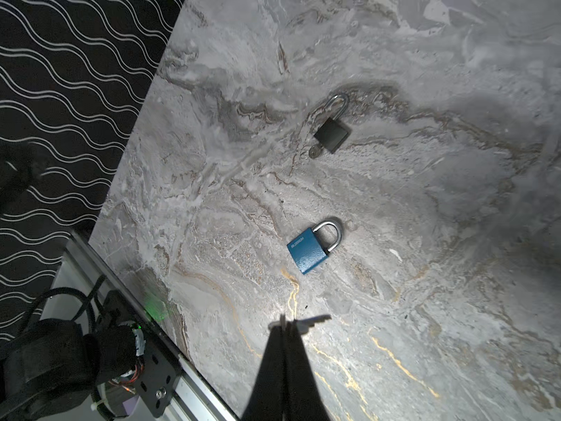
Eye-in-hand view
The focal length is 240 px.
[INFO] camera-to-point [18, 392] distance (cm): 24
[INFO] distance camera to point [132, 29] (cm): 47
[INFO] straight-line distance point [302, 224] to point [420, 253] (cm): 12
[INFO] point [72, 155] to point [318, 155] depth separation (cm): 19
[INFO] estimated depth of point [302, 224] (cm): 28
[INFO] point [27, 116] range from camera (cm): 40
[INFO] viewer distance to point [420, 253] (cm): 22
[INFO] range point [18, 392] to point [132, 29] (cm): 56
